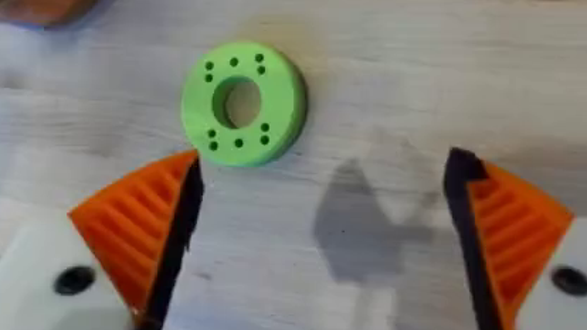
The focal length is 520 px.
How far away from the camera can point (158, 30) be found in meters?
0.404

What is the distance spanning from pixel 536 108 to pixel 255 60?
18.5 centimetres

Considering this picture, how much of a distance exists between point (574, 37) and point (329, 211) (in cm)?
19.0

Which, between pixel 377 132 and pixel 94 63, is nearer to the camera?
pixel 377 132

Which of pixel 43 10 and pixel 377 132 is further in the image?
pixel 43 10

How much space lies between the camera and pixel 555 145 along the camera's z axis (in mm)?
312

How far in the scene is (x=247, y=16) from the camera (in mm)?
381

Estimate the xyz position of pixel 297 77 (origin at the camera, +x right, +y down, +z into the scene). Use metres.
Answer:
(0.002, -0.061, 0.354)

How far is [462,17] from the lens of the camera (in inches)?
13.08

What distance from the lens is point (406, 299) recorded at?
0.335 meters

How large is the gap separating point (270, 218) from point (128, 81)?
0.160 meters

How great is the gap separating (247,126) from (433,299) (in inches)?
6.54

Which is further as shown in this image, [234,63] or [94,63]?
[94,63]

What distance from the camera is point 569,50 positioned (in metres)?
0.311

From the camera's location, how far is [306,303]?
356 millimetres

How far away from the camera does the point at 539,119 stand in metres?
0.315

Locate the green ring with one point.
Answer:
[244,104]

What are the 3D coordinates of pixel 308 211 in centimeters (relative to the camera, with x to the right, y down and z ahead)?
(1.0, 3.2, 35.9)
